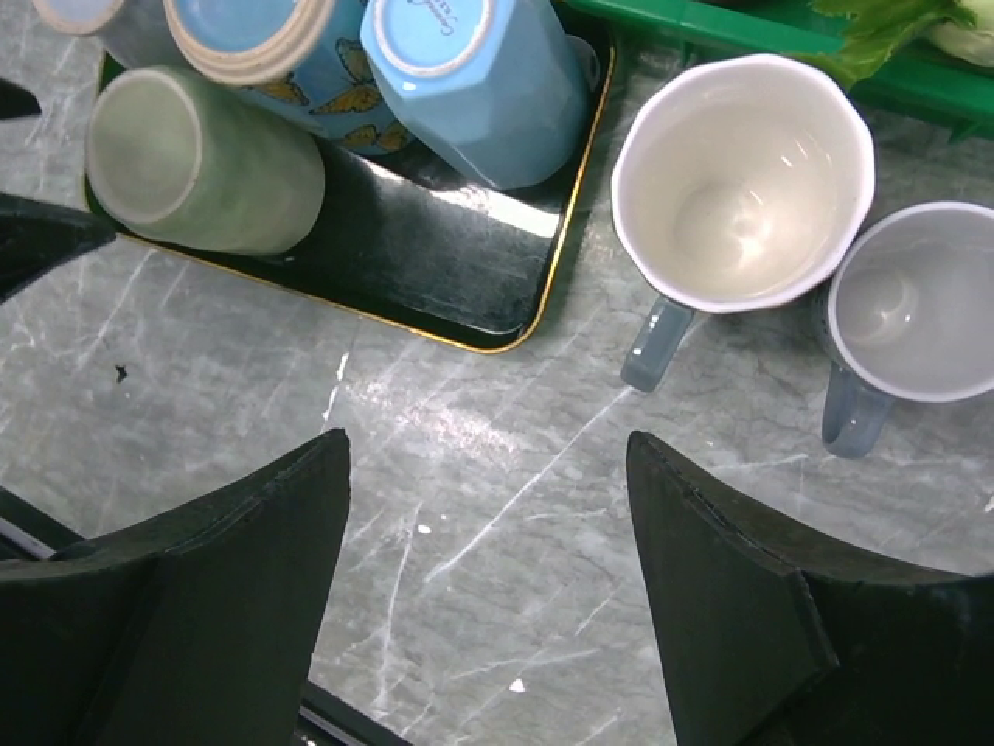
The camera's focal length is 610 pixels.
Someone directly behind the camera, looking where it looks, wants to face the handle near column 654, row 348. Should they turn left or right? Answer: Right
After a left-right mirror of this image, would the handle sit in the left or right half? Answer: Left
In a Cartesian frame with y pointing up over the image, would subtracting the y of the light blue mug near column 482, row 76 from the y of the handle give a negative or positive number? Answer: Negative
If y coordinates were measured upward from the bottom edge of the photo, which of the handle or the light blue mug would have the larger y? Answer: The light blue mug
